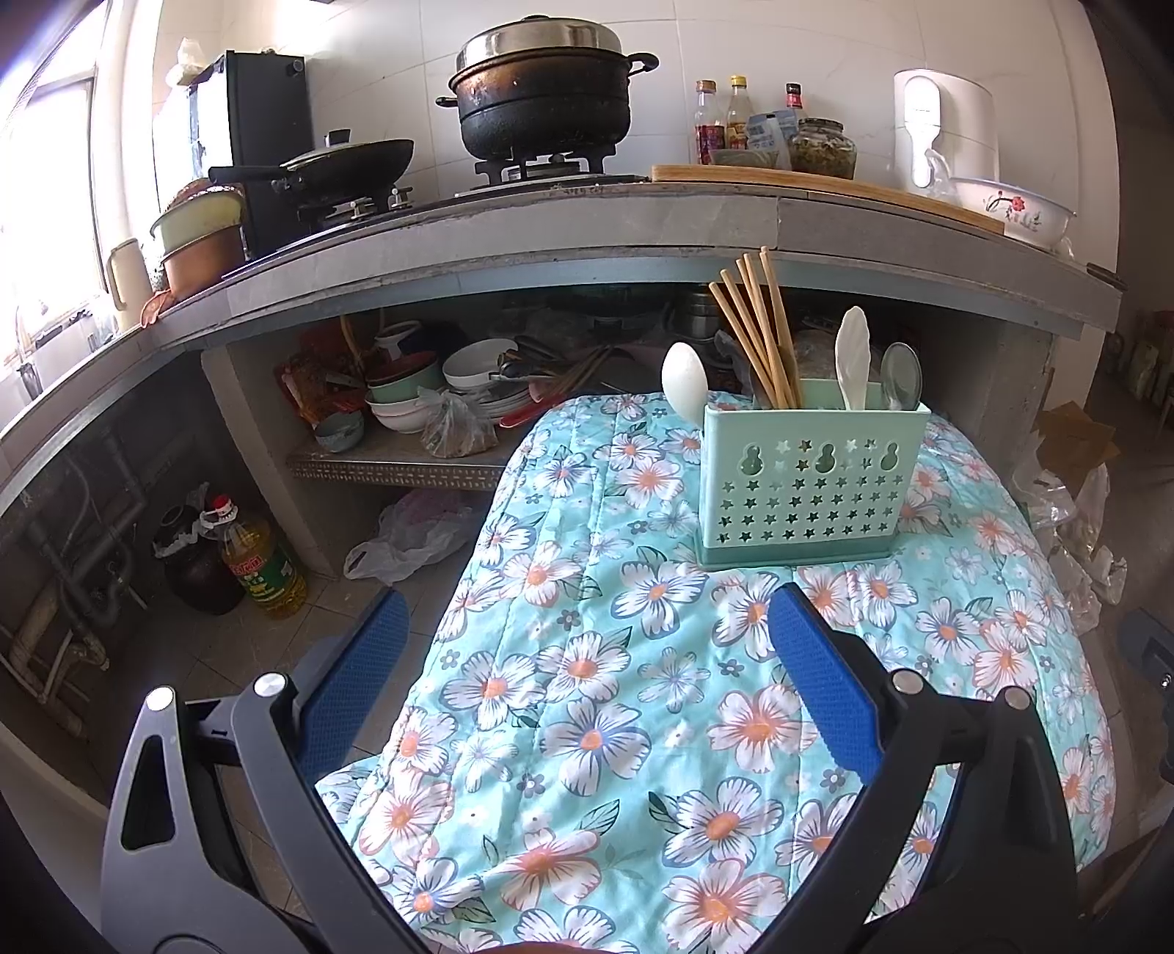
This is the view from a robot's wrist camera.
Someone named the side of the white spoon at (683, 382) that the oil bottle at (252, 559) is on and got it wrong. Which side did they name, left or right?
A: right
B: left
Answer:
A
If the oil bottle at (252, 559) were in the middle of the frame, which direction, left or right, would the camera turn to put the white rice paddle at (854, 356) there instead?
A: right
B: left
Answer:
A
If you're looking at the white spoon at (683, 382) in the image and want to look at the metal spoon at (900, 374) next, which way do you shift your gaze, left or right?
A: right
B: left
Answer:
A
